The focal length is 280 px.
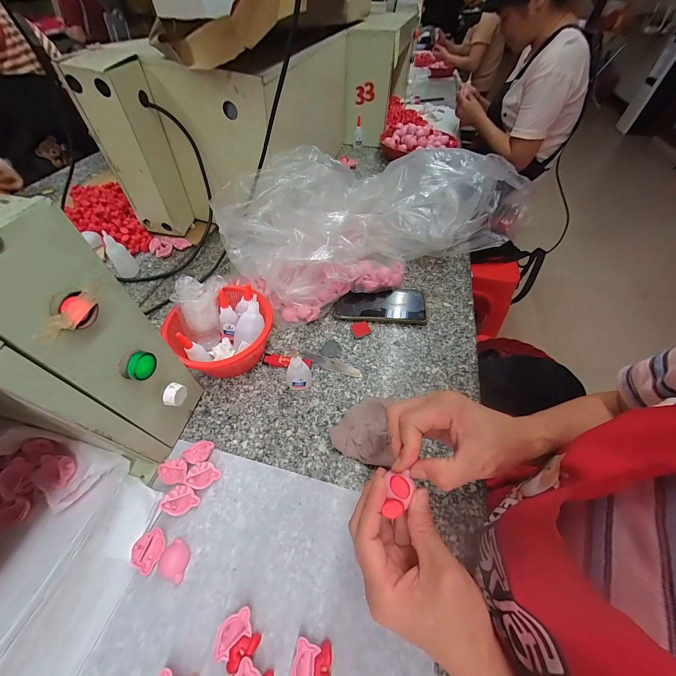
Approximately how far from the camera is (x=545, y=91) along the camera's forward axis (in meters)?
0.823

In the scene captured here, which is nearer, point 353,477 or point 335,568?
point 335,568

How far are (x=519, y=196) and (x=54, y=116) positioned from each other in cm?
159.6

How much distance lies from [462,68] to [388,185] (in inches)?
72.66

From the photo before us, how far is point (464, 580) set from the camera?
0.609 ft

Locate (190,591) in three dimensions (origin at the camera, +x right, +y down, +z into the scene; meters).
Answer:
(-0.145, 0.249, 0.279)

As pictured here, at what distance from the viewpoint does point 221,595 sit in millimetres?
279

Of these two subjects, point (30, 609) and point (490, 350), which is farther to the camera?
point (490, 350)

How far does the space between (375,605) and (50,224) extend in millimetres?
332

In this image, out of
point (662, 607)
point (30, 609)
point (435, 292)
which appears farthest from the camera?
point (435, 292)

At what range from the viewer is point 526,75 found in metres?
0.872

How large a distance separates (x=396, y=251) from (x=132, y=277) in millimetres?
526

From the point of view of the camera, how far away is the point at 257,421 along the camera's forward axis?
0.389m

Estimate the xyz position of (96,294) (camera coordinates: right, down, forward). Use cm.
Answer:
(-19.5, -3.5, 23.0)

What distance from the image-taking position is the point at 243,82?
44.1 cm

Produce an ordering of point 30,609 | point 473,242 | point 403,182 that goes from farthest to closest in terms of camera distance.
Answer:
1. point 473,242
2. point 403,182
3. point 30,609

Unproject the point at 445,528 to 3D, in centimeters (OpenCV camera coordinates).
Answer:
(11.9, 21.1, 31.5)

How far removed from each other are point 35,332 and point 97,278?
5.8cm

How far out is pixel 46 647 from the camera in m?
0.248

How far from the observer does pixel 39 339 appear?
0.644 ft

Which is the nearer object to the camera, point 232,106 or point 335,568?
point 335,568

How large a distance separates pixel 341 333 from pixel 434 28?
2508mm

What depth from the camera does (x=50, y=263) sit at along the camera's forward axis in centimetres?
19.5
